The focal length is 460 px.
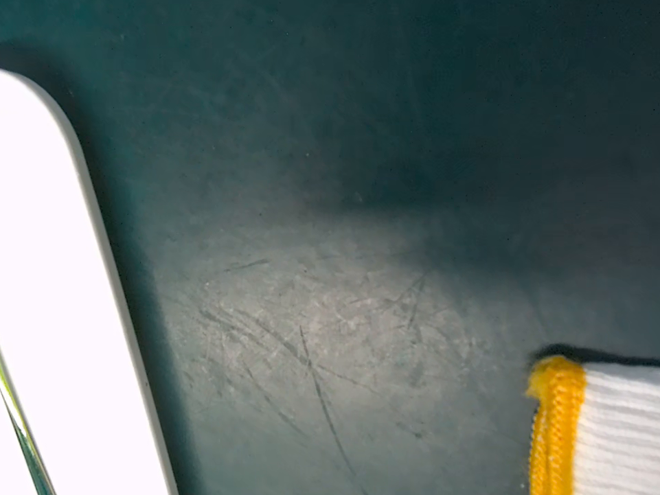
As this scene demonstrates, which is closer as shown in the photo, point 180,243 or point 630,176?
point 630,176

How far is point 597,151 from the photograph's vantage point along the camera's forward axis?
0.458ft

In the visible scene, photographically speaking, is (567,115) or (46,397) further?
(46,397)

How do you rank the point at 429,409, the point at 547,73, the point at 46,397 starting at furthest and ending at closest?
the point at 46,397 > the point at 429,409 > the point at 547,73

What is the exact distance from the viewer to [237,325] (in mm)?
169

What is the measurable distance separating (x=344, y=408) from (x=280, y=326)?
0.120ft

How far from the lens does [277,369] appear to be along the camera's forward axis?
171mm

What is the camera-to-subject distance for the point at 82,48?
0.156 metres

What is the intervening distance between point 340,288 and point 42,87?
13.1cm

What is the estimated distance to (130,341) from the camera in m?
0.168

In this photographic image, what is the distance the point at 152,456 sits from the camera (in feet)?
0.604

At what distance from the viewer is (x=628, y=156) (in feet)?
0.456

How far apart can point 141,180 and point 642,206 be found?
150 mm

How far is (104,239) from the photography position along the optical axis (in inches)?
6.38

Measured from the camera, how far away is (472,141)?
0.471ft

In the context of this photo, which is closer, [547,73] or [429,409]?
[547,73]

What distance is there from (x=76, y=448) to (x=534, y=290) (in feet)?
0.663

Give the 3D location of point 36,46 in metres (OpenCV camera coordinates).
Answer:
(-0.108, -0.070, 0.159)

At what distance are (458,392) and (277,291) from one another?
0.220 ft

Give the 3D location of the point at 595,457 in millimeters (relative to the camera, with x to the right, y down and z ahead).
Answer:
(75, 58, 149)

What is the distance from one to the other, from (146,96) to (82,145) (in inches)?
1.32

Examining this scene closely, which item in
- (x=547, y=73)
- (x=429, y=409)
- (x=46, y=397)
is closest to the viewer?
(x=547, y=73)

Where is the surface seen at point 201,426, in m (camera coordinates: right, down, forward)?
(-0.054, 0.070, 0.183)
